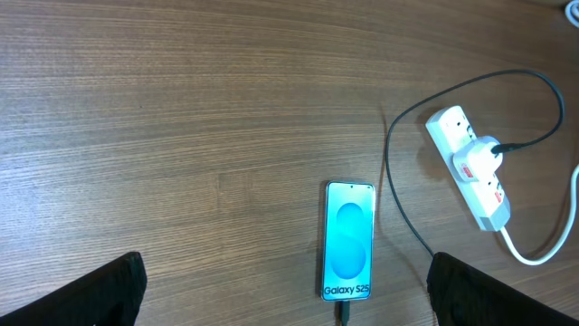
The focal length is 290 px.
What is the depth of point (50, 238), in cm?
26.6
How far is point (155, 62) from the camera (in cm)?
30.9
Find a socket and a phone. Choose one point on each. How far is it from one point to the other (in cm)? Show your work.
Socket: pixel (449, 127), depth: about 42.2 cm
Phone: pixel (350, 197), depth: about 37.1 cm
Offset in the image plane: about 18.1 cm
Depth offset = 42.2 - 37.1 = 5.1 cm
Distance = sqrt(offset in the image plane^2 + depth offset^2) = sqrt(18.1^2 + 5.1^2) = 18.8 cm
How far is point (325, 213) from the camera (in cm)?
36.7
